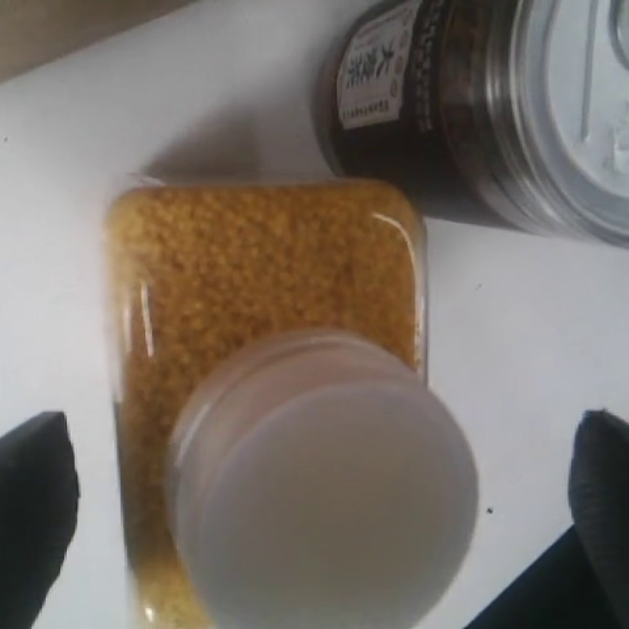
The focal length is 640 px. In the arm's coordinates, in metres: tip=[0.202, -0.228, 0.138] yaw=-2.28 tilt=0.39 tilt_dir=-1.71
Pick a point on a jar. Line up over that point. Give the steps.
Jar: at (262, 302)
Where the gripper would land: (327, 456)
Error right in the image: about -0.015 m
Error up in the image: about 0.031 m
Image right, in the arm's axes = (cos(yaw), sin(yaw)) = (cos(-2.28), sin(-2.28)) = (-0.651, -0.759)
Image up, in the arm's axes = (-sin(yaw), cos(yaw)) = (0.759, -0.651)
Move = error right * image right + error up * image up = -0.015 * (-0.651, -0.759) + 0.031 * (0.759, -0.651) = (0.033, -0.009) m
New position = tip + move = (0.202, -0.228) + (0.033, -0.009) = (0.235, -0.237) m
Distance to move = sqrt(0.033^2 + (-0.009)^2) = 0.034 m
Lined up already (within 0.02 m)? 0.034 >= 0.02, so no
